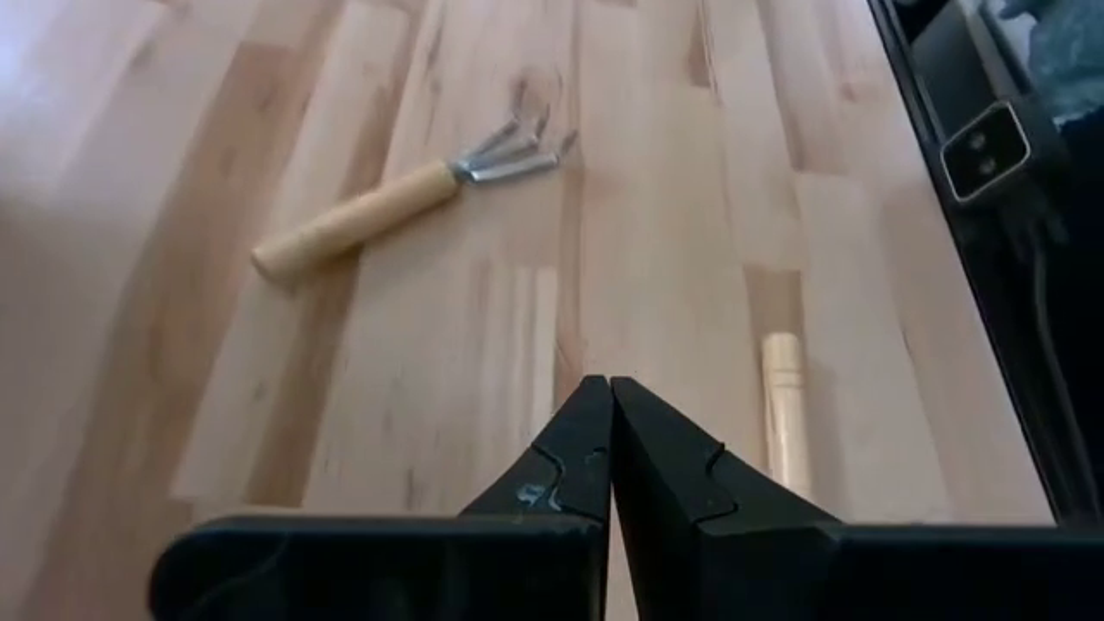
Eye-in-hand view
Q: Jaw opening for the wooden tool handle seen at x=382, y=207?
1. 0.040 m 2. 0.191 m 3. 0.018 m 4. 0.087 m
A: 3.
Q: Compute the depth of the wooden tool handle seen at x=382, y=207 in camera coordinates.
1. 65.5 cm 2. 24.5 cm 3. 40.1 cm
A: 2.
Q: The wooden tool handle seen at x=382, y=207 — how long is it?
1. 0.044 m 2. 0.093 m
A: 2.
